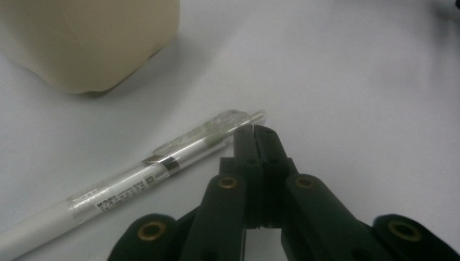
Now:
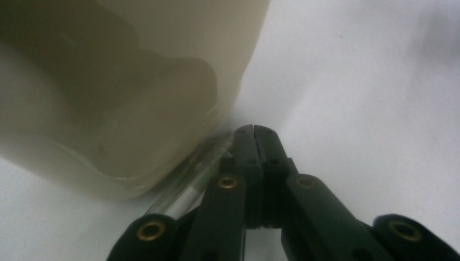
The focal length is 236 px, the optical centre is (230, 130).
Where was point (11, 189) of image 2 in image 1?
[3, 97]
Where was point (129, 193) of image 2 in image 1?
[100, 98]
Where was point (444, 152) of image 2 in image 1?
[354, 66]
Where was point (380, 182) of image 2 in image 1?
[301, 85]
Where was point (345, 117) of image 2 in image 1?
[275, 44]
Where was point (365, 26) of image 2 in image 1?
out of view
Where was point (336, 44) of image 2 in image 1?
out of view
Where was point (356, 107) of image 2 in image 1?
[284, 36]
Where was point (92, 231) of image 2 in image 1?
[73, 122]
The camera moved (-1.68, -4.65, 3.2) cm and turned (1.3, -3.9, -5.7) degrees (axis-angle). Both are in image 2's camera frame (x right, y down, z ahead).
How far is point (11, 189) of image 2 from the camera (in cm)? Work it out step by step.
In image 1: (3, 97)
Lens distortion: small
Corrected for the turn = (3, 97) rotated by (-1.3, 3.9, 5.7) degrees = (37, 84)
Parallax in y = 84 - 189 = -105 px
Pixels from centre = 84 - 130 = -46 px
Depth = (focal length * move down - pixels from centre * move ahead) / parallax = (236 * (-4.65) - (-46) * 3.2) / (-105) = (-1097.4 - (-147.2)) / (-105) = -950.2 / (-105) = 9.0 cm
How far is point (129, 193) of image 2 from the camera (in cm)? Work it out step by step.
In image 1: (100, 98)
Lens distortion: small
Corrected for the turn = (100, 98) rotated by (-1.3, 3.9, 5.7) degrees = (124, 93)
Parallax in y = 93 - 193 = -100 px
Pixels from centre = 93 - 130 = -37 px
Depth = (focal length * move down - pixels from centre * move ahead) / parallax = (236 * (-4.65) - (-37) * 3.2) / (-100) = (-1097.4 - (-118.4)) / (-100) = -979 / (-100) = 9.8 cm
